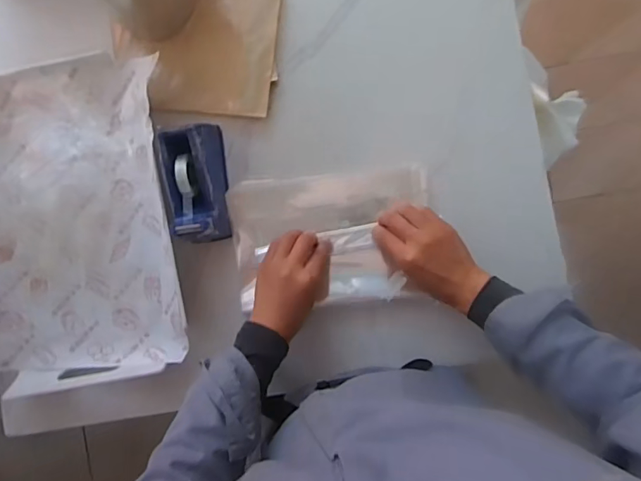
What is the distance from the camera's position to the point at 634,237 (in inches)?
60.43

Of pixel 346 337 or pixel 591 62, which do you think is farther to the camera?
pixel 591 62

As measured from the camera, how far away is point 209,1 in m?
0.621

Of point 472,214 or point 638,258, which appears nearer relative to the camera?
point 472,214

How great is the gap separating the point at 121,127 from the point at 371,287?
1.204 feet

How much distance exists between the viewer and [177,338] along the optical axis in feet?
1.972

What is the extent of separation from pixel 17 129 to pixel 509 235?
633mm

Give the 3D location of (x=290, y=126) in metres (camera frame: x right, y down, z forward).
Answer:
(-0.038, -0.144, 0.622)

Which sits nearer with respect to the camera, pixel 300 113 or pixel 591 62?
pixel 300 113

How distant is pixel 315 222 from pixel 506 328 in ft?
0.824

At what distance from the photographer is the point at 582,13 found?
1728 mm

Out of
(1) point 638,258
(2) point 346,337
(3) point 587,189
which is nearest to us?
(2) point 346,337

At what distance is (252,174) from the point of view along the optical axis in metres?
0.617

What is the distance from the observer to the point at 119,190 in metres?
0.614

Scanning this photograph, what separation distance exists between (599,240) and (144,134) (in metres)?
1.577

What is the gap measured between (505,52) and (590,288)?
1.312 metres

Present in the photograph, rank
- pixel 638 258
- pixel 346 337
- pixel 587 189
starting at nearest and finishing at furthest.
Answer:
1. pixel 346 337
2. pixel 638 258
3. pixel 587 189

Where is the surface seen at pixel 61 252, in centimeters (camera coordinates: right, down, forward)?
(-32.5, 1.5, 62.1)

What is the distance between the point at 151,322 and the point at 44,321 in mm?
139

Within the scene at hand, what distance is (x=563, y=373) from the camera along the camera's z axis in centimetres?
46.3

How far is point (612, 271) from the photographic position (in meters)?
1.596

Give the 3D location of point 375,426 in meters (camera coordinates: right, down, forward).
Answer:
(0.044, 0.147, 0.389)

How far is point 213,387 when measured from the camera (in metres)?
0.490
